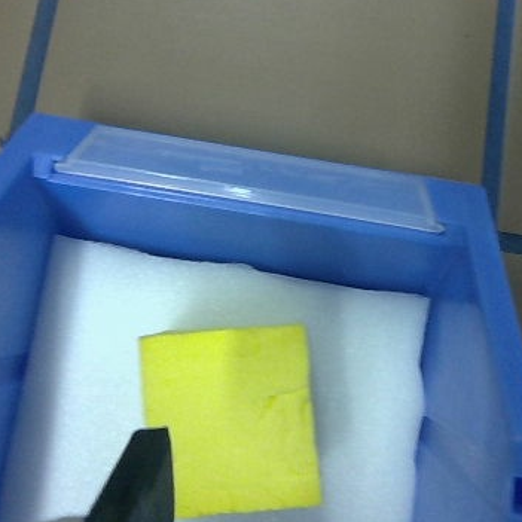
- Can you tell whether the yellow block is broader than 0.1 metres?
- No
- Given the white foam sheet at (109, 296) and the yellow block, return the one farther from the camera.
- The white foam sheet
